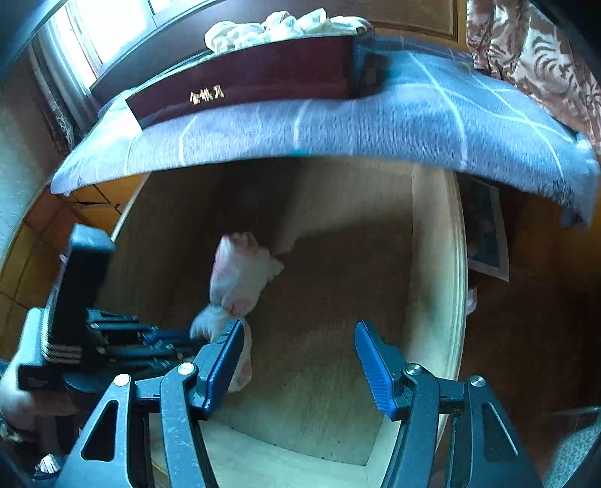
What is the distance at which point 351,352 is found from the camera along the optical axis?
20.3 centimetres

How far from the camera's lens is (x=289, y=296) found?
236 millimetres

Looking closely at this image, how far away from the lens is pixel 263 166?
1.031 ft

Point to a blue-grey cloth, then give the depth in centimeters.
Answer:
(375,124), 10.8 centimeters

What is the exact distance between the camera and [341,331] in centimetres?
21.3

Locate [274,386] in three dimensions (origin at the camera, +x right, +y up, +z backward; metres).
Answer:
(-0.026, -0.120, -0.201)

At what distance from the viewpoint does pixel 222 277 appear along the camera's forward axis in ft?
0.595

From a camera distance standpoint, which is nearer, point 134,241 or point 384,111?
point 384,111

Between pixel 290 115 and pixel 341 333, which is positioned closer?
pixel 290 115

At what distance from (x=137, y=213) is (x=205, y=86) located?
0.147 metres

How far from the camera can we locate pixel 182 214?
0.266 m

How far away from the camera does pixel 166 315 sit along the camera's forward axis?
0.253 metres

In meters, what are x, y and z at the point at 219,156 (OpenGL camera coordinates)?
(-0.056, 0.073, -0.141)

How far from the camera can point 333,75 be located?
0.368ft

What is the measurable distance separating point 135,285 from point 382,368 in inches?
10.15

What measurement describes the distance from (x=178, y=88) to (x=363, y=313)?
273mm

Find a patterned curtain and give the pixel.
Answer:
[537,56]

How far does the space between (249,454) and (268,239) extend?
0.231 meters

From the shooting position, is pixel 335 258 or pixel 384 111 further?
pixel 335 258

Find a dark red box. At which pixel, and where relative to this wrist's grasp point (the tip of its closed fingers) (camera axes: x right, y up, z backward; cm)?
(244, 75), offset (-4.2, 17.2, 0.6)
